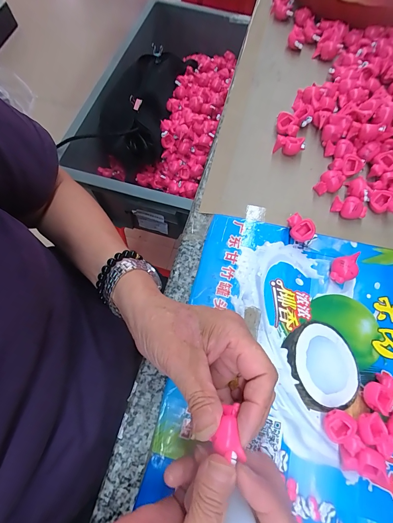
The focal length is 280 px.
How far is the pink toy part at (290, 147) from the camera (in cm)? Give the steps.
Edge pixels: (274, 144), (304, 147)
True span ≈ 3.8 cm
Span in pixels = √((304 − 274)² + (147 − 144)²) = 30 px
Distance from the camera = focal length × true span ÷ span in pixels = 280 × 3.8 ÷ 30 = 35.5 cm
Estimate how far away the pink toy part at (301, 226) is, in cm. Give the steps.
Edge pixels: (298, 213), (298, 242)
True span ≈ 3.2 cm
Span in pixels = 242 − 213 = 29 px
Distance from the camera = focal length × true span ÷ span in pixels = 280 × 3.2 ÷ 29 = 30.9 cm
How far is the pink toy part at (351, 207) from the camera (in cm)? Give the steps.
Edge pixels: (330, 207), (367, 208)
True span ≈ 4.2 cm
Span in pixels = √((367 − 330)² + (208 − 207)²) = 37 px
Distance from the camera = focal length × true span ÷ span in pixels = 280 × 4.2 ÷ 37 = 31.8 cm
